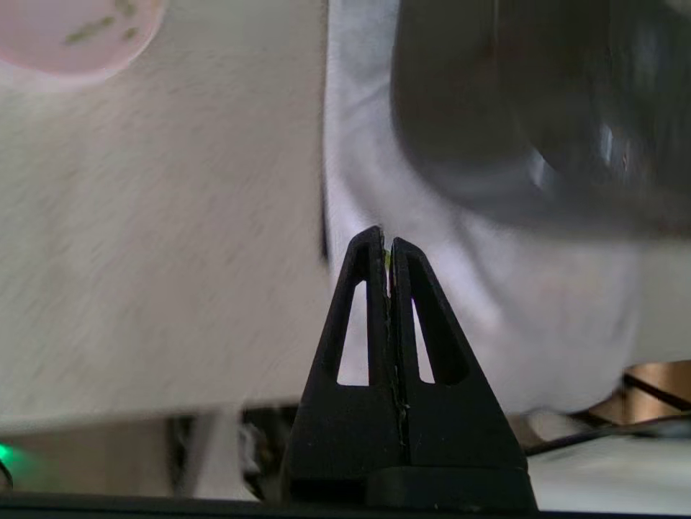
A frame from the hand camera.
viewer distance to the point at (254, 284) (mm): 337
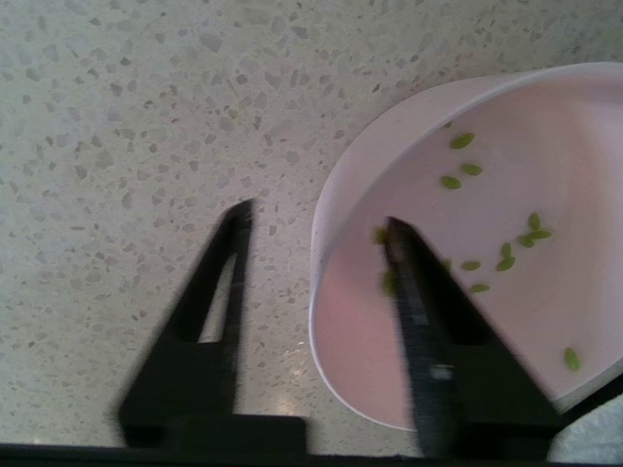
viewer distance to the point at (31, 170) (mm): 120
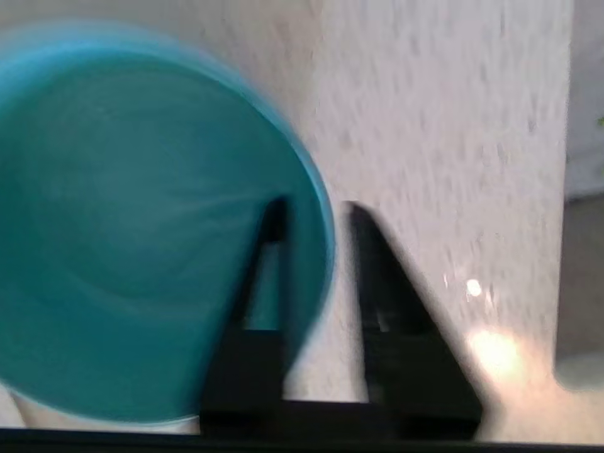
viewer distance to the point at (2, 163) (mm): 138
